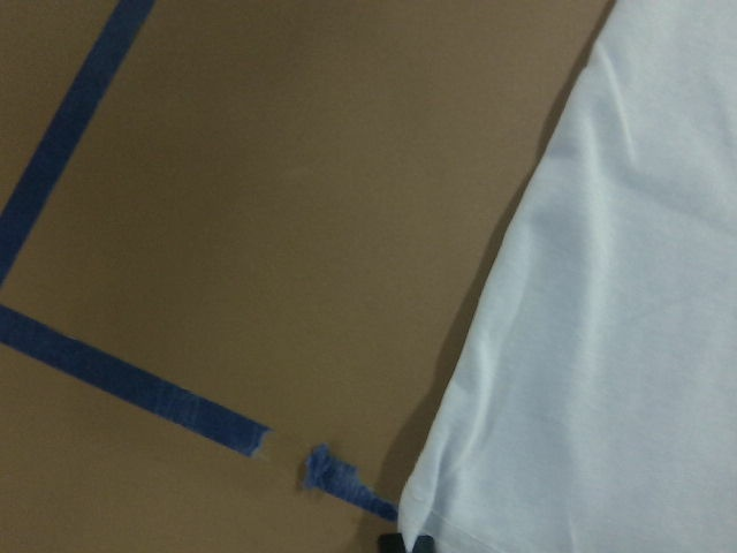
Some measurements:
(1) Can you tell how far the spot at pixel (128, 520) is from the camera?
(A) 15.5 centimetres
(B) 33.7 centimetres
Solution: (A) 15.5 centimetres
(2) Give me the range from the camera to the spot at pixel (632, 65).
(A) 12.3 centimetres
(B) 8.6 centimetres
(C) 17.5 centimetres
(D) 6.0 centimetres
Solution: (C) 17.5 centimetres
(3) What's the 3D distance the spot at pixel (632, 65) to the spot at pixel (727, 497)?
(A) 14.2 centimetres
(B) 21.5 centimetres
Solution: (A) 14.2 centimetres
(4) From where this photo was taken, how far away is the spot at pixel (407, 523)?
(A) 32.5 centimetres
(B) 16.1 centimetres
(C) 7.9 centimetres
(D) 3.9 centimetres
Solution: (B) 16.1 centimetres
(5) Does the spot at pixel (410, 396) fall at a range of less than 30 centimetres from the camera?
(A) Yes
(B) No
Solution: (A) Yes
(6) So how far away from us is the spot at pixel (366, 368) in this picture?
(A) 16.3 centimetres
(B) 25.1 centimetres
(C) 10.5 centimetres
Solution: (A) 16.3 centimetres
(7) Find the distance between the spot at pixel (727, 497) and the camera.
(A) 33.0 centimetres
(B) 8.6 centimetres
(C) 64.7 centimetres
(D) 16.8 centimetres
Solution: (D) 16.8 centimetres
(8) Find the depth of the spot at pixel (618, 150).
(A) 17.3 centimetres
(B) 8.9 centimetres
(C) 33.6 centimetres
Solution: (A) 17.3 centimetres
